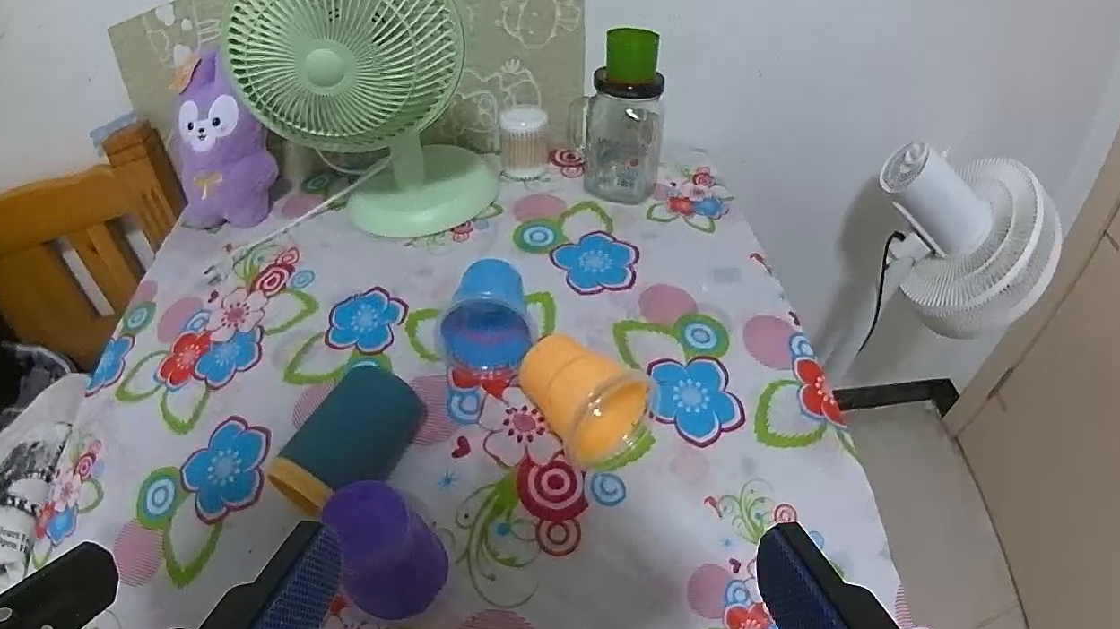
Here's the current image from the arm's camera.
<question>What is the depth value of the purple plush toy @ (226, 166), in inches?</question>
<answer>20.6</answer>
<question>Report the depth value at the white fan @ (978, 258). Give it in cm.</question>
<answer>55.5</answer>
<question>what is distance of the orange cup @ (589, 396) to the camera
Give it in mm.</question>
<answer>342</answer>
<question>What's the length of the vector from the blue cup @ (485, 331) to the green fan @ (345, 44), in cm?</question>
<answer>25.8</answer>
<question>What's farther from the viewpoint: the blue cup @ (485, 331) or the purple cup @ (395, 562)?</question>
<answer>blue cup</answer>
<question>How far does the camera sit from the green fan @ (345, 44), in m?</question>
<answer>0.348</answer>
